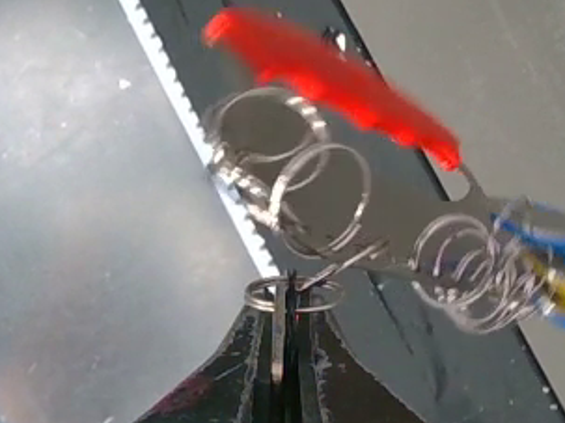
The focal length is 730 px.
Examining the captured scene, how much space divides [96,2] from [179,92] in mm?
90

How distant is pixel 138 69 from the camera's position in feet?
1.584

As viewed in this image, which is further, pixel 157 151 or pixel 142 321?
pixel 142 321

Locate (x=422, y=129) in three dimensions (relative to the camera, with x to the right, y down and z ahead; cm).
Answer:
(4.5, -2.6, 23.3)

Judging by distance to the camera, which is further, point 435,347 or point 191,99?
point 191,99

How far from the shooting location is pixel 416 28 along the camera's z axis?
1.282 ft

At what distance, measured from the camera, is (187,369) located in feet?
1.660

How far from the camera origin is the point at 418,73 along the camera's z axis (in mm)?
394

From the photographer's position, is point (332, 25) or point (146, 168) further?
point (146, 168)

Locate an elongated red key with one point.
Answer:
(329,86)

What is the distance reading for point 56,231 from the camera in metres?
0.544

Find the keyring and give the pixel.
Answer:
[291, 176]

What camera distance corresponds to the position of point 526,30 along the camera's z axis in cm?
36.2

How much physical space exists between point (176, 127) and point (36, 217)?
150 millimetres

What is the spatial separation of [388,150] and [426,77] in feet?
0.148

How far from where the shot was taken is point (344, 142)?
0.420 meters

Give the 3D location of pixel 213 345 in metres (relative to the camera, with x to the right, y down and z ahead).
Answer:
(-0.046, 0.090, 0.492)

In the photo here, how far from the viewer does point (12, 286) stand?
57.8cm

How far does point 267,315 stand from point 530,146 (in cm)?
27.9
